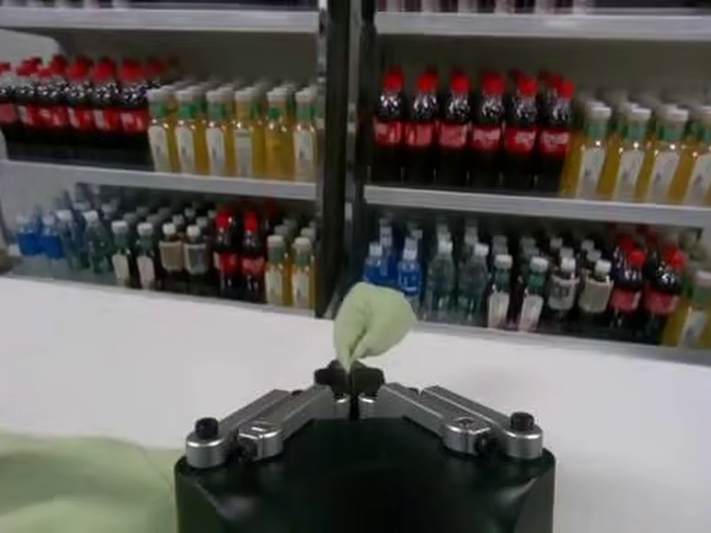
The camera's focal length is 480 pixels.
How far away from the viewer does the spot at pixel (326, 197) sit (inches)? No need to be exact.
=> The spot at pixel (326, 197) sits about 41 inches away.
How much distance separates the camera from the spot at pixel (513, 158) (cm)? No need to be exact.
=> The spot at pixel (513, 158) sits about 105 centimetres away.
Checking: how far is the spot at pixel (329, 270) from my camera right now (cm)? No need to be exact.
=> Roughly 112 centimetres.
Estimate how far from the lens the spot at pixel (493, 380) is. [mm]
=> It's about 364 millimetres away.
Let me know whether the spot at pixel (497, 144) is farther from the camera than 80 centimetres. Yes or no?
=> Yes
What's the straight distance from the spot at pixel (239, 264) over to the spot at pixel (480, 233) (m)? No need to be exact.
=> It comes to 0.62 metres.
